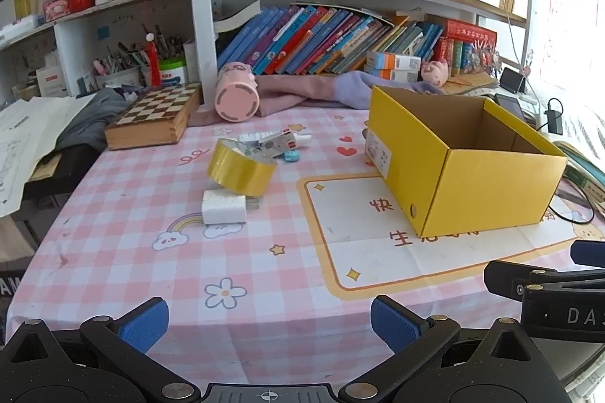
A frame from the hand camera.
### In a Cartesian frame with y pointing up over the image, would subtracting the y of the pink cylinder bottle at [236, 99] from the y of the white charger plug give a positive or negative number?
negative

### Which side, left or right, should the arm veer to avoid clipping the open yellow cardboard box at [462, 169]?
left

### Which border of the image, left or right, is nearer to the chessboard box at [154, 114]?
left

